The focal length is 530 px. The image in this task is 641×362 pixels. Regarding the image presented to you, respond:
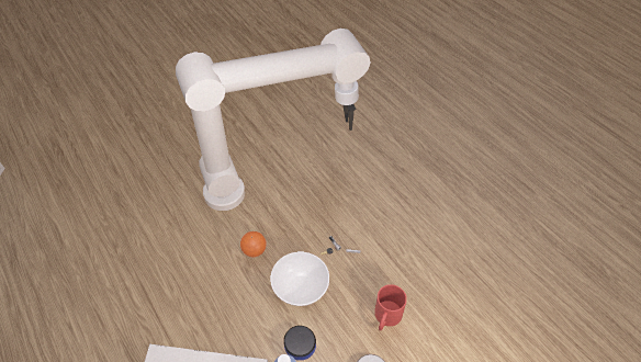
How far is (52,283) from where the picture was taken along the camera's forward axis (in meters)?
1.528

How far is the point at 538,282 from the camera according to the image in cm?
153.4

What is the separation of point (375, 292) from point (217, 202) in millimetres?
554

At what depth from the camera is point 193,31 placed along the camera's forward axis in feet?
7.322

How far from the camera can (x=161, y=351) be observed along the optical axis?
135.3 cm

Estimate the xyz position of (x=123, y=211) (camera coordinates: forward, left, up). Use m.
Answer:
(1.682, 0.638, -0.097)

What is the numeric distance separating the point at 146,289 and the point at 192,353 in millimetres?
277

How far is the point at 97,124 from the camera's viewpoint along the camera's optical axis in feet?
6.281

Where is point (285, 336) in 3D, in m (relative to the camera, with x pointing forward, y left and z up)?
(1.401, 0.093, -0.408)

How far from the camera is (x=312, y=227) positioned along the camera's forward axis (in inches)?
64.68

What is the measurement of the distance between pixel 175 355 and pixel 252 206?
0.528m

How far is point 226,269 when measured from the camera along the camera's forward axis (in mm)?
1557

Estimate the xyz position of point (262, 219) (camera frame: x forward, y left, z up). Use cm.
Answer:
(166.0, 18.2, -12.1)

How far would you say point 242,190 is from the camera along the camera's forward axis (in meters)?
1.686

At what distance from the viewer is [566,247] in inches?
63.02
